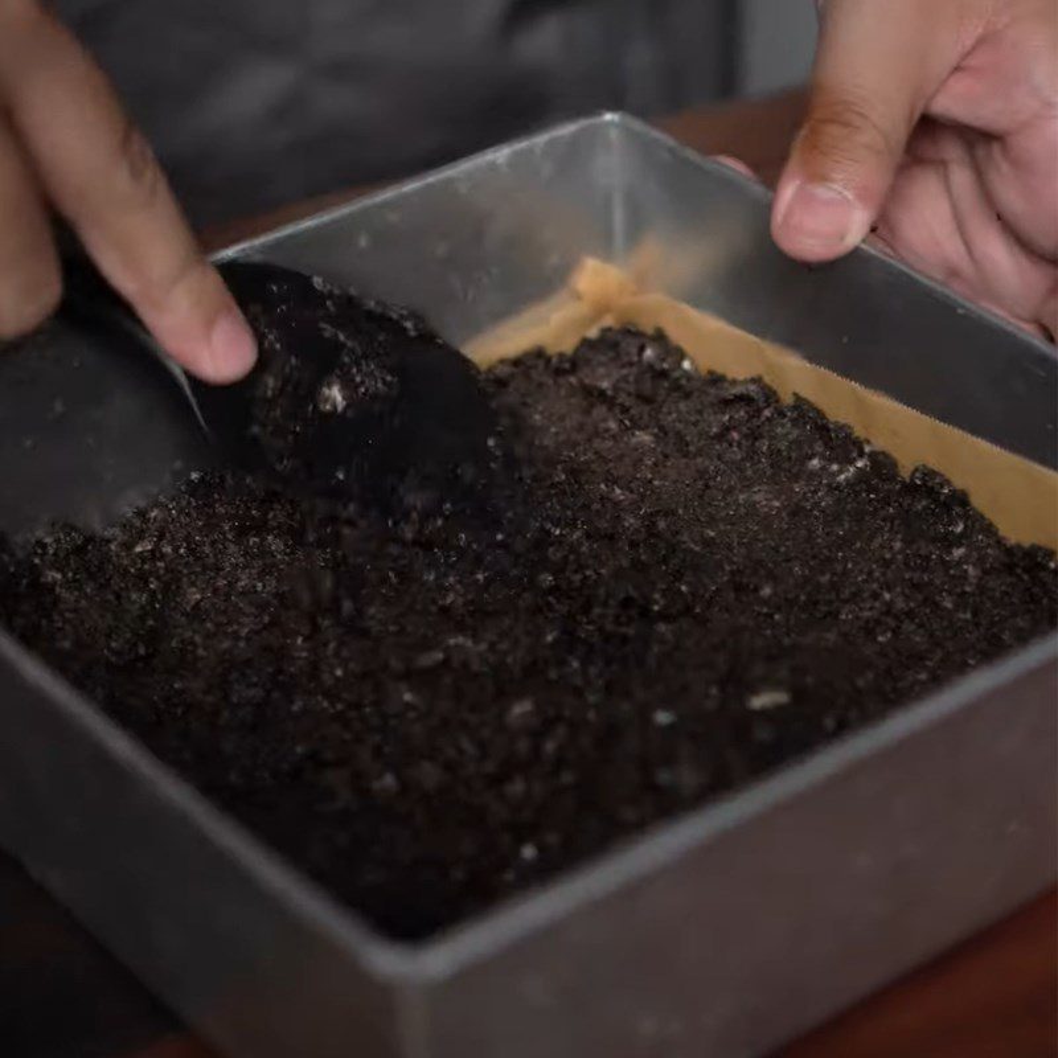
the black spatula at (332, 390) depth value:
21.8 inches
